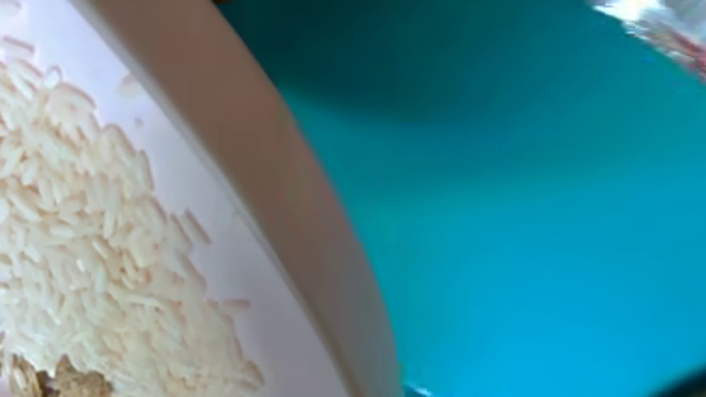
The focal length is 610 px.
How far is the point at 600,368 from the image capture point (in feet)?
0.818

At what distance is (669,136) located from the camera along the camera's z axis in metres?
0.196

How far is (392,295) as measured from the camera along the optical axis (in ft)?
0.881

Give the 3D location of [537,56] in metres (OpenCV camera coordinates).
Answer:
(0.062, -0.047, 0.199)

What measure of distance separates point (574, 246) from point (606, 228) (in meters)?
0.014

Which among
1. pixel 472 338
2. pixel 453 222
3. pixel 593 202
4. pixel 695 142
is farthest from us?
pixel 472 338

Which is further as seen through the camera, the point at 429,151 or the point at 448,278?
the point at 448,278

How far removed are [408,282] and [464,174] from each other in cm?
5.9

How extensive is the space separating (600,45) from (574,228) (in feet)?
0.225

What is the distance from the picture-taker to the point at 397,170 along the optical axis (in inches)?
9.37

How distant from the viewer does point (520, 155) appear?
0.218 m

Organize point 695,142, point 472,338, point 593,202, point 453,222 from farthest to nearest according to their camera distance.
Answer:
point 472,338 > point 453,222 > point 593,202 > point 695,142

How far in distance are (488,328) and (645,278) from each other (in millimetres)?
69

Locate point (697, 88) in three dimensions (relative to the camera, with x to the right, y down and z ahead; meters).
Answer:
(0.110, -0.035, 0.186)

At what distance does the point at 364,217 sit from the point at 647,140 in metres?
0.113

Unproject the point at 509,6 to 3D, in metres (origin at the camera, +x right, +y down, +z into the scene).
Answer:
(0.051, -0.062, 0.195)

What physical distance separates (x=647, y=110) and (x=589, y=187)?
3.4cm

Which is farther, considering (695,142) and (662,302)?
(662,302)

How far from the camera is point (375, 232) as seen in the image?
10.05 inches

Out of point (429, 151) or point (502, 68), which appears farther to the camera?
point (429, 151)

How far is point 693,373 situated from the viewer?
9.25 inches

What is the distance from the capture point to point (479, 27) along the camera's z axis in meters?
0.201

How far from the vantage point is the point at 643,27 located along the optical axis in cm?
17.7
